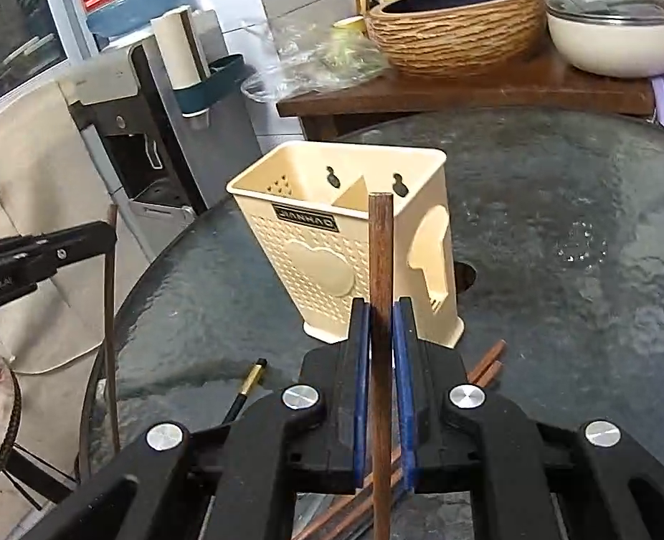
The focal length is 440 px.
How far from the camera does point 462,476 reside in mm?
68

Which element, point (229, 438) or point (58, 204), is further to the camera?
point (58, 204)

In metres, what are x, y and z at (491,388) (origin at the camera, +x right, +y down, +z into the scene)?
(0.113, 0.090, 0.300)

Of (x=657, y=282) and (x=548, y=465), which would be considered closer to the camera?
(x=548, y=465)

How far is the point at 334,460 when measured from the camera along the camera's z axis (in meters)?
0.071

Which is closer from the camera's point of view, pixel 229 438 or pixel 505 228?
pixel 229 438

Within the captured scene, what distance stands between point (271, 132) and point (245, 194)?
0.892 metres

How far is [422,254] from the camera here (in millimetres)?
266

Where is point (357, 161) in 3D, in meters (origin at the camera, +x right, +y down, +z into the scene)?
(0.018, -0.077, 0.308)

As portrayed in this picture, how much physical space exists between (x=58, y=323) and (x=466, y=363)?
3.760 ft

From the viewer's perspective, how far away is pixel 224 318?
17.75 inches

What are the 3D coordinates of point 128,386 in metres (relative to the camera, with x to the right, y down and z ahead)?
(-0.208, 0.126, 0.410)

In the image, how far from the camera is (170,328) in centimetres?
46.3

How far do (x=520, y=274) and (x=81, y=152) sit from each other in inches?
45.21

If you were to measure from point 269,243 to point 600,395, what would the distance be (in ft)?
0.865

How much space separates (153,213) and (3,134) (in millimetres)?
483

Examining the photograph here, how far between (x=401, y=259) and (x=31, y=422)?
1.276 m

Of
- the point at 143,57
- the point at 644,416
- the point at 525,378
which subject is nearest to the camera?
the point at 644,416

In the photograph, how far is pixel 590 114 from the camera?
0.545 meters

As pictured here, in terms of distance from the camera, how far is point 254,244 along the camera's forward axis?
53.9 centimetres

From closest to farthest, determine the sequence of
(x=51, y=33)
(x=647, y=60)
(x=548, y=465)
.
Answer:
(x=548, y=465), (x=647, y=60), (x=51, y=33)

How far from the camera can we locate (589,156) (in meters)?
0.469

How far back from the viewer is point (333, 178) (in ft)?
1.095
